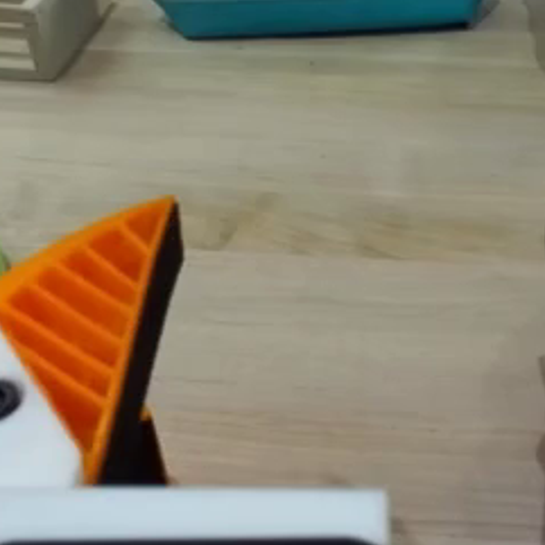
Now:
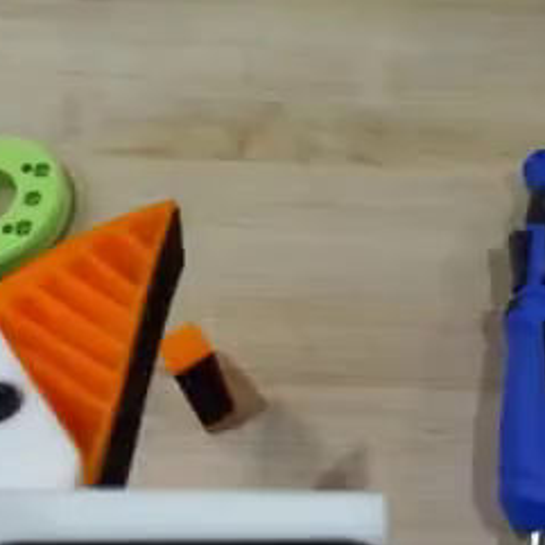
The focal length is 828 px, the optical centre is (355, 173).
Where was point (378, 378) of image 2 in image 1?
[395, 520]
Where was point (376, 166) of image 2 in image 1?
[392, 259]
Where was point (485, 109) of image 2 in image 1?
[523, 204]
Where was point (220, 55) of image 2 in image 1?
[210, 146]
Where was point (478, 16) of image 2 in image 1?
[509, 117]
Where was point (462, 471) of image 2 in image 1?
out of view
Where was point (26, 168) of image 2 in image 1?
out of view
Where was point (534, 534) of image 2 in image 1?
out of view
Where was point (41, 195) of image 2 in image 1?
out of view
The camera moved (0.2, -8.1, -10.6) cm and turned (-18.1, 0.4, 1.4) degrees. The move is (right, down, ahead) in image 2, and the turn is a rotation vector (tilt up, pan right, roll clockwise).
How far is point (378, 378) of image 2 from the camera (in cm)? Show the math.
In image 1: (395, 520)
Lens distortion: small
Without the rotation = (395, 520) rotated by (18.1, -0.4, -1.4) degrees = (391, 239)
Disparity in y = 239 - 378 = -139 px
Pixels from centre = 239 - 173 = 66 px
Depth = (focal length * move down - pixels from centre * move ahead) / disparity = (828 * (-8.1) - 66 * (-10.6)) / (-139) = (-6706.8 - (-699.6)) / (-139) = -6007.2 / (-139) = 43.2 cm
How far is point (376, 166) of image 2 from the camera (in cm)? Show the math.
In image 1: (392, 259)
Lens distortion: small
Without the rotation = (392, 259) rotated by (18.1, -0.4, -1.4) degrees = (386, -6)
Disparity in y = -6 - 166 = -172 px
Pixels from centre = -6 - 173 = -179 px
Depth = (focal length * move down - pixels from centre * move ahead) / disparity = (828 * (-8.1) - (-179) * (-10.6)) / (-172) = (-6706.8 - 1897.4) / (-172) = -8604.2 / (-172) = 50.0 cm
